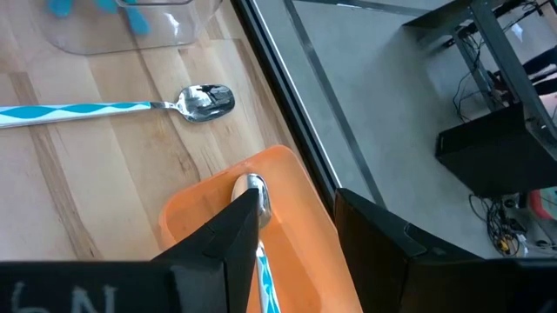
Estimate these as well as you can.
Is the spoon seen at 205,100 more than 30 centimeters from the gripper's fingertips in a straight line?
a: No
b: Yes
a
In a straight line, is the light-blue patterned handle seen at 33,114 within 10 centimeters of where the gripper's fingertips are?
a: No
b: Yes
a
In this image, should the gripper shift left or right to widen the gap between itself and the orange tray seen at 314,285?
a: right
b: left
b
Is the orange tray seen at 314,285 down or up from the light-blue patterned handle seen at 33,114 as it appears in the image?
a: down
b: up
a
